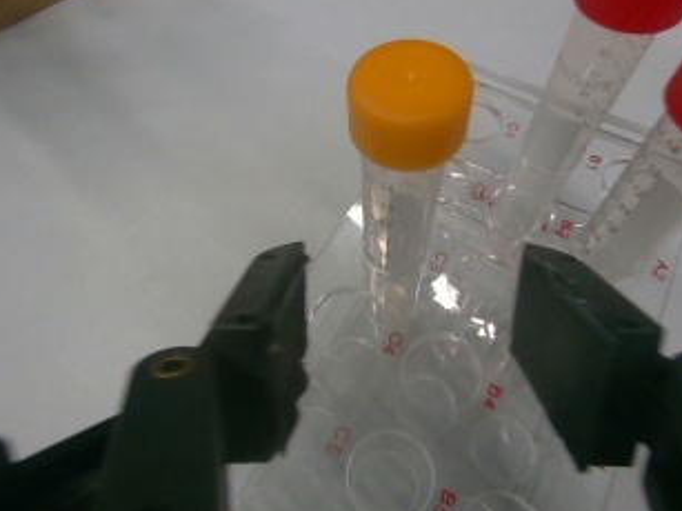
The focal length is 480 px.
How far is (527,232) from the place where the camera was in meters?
0.123

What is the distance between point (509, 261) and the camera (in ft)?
0.391

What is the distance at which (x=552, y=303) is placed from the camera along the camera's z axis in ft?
0.257

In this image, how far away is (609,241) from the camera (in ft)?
0.348

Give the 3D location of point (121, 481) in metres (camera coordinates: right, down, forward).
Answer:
(-0.022, 0.022, 0.048)

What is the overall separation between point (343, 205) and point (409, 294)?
4.01 inches

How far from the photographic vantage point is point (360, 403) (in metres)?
0.105

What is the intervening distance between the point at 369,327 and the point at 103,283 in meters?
0.134

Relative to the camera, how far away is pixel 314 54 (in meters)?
0.257

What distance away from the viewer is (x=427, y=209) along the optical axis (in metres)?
0.093

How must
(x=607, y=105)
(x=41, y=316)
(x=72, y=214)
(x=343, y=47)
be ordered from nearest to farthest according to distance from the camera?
(x=607, y=105) < (x=41, y=316) < (x=72, y=214) < (x=343, y=47)

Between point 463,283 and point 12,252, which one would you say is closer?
point 463,283

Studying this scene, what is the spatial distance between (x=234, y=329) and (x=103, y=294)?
150mm

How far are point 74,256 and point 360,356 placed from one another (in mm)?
152

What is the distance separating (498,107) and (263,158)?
11.9cm

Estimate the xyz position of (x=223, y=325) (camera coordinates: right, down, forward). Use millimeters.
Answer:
(-17, 10, 71)

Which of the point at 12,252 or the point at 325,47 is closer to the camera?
the point at 12,252

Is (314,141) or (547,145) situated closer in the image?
(547,145)

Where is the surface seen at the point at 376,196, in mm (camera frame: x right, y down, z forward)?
(7, -11, 92)

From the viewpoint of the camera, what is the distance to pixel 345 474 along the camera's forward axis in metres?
0.099

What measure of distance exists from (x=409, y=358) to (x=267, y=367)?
0.154 ft

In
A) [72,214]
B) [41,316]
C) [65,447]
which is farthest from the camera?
[72,214]

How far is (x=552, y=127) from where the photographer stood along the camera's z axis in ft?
0.386
